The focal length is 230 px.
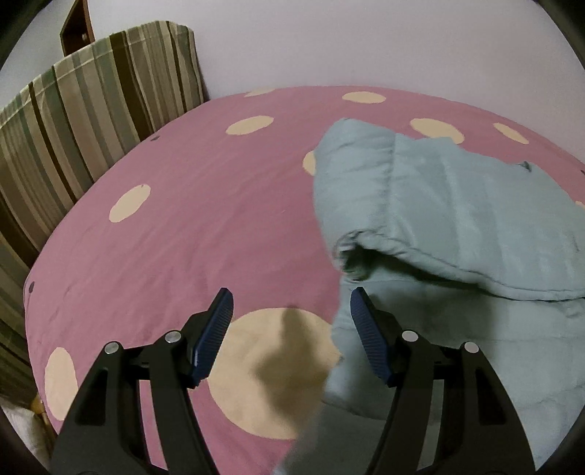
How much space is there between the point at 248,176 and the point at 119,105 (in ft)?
2.084

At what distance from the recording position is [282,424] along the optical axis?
108mm

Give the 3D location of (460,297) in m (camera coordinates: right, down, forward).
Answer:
(0.113, 0.040, 0.116)

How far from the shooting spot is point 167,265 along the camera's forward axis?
0.218m

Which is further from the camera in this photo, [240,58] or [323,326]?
[240,58]

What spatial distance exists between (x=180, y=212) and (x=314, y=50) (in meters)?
0.656

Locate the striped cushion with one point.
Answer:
[91,121]

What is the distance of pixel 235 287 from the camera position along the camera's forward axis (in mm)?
188

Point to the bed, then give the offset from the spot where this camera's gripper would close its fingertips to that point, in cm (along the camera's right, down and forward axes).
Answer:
[190,234], offset (-11.5, -3.9, 11.4)

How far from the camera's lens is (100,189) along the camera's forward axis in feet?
1.424

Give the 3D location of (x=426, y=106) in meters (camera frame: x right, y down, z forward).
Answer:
(0.333, -0.321, 0.410)

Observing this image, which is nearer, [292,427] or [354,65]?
[292,427]

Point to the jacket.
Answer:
(457, 212)

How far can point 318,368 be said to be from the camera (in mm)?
132

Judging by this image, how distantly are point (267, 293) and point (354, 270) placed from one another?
0.257 ft

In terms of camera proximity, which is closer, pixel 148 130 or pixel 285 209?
pixel 285 209

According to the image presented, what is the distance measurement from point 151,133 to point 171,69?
0.927ft

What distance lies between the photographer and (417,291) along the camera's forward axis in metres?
0.124

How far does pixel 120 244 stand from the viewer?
0.262 m

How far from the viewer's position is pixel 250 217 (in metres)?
0.244
